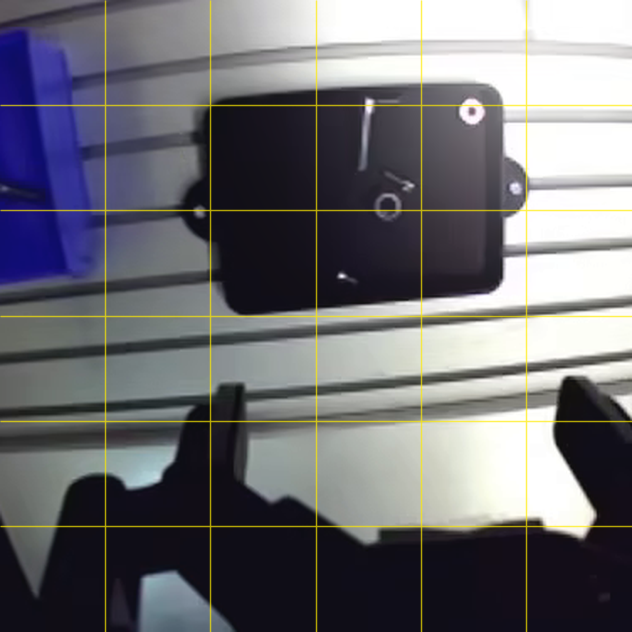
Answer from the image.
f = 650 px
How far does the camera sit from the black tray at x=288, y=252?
Roughly 449 millimeters from the viewpoint.
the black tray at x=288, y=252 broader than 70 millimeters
Yes
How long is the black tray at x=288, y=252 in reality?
around 247 millimeters
